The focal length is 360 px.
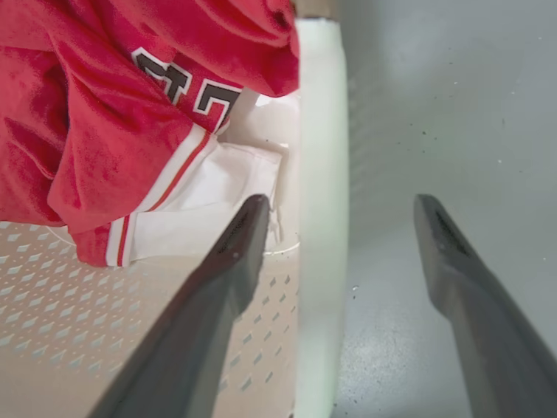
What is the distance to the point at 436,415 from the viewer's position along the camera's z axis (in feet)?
0.962

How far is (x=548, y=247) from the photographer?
0.732ft

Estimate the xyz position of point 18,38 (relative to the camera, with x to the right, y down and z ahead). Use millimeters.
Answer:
(-134, -88, 200)

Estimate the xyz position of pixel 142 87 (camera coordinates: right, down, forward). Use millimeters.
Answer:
(-75, -68, 211)

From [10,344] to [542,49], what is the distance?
36.0 cm

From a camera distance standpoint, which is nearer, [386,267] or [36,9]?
[36,9]

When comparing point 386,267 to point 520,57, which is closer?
point 520,57

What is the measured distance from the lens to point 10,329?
0.802 ft

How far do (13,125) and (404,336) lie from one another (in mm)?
293

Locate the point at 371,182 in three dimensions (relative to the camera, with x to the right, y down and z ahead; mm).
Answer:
(64, -19, 248)

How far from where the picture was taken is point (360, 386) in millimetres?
307

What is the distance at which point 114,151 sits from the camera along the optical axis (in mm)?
221

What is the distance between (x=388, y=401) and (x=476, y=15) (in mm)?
298

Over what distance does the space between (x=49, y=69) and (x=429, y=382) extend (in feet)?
1.101

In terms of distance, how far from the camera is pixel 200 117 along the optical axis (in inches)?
9.06

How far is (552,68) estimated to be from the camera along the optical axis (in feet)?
0.625

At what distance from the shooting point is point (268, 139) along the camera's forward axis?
249 mm

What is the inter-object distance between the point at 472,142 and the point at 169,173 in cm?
19.3

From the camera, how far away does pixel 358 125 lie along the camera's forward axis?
239 mm
